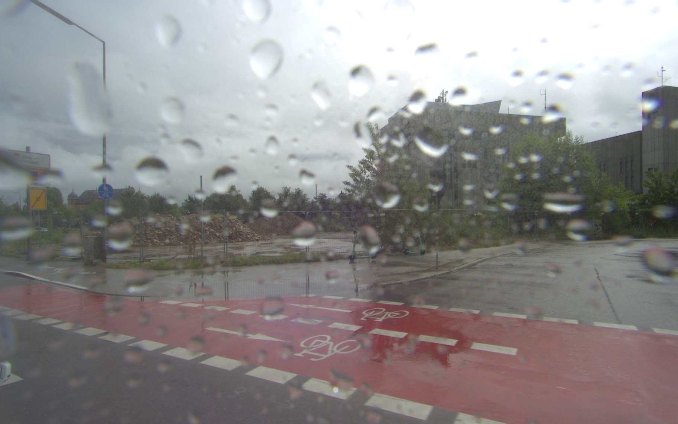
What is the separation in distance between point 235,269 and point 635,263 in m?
14.2

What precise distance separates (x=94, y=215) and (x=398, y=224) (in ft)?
49.8

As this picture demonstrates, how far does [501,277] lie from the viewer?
33.3 feet

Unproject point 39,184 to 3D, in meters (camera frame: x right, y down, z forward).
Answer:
(-13.65, -1.19, 16.37)

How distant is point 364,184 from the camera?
17.9m

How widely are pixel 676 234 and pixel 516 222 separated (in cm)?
1158

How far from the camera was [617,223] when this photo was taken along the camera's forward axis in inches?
1076

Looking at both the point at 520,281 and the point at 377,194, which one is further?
the point at 377,194

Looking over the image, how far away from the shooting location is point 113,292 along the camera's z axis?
339 inches

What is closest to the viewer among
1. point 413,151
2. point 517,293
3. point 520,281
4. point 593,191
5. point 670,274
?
point 517,293

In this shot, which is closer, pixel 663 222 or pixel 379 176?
pixel 379 176

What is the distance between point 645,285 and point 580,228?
71.5 ft

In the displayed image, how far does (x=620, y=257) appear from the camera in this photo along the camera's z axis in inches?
569

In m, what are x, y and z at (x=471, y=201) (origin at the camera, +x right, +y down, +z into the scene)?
(28.18, -2.21, 77.88)

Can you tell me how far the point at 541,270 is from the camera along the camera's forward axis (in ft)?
37.8

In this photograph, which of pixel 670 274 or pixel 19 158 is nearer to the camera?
pixel 670 274

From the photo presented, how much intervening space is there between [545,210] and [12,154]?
3339cm

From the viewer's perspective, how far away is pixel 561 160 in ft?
97.8

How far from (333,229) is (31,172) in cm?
3609

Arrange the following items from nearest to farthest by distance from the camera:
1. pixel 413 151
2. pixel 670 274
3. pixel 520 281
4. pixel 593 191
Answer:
pixel 520 281, pixel 670 274, pixel 593 191, pixel 413 151

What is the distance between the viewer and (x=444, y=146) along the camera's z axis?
76.6 m

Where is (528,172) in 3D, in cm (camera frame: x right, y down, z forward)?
(1530, -302, 2979)

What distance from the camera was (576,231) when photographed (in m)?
28.1
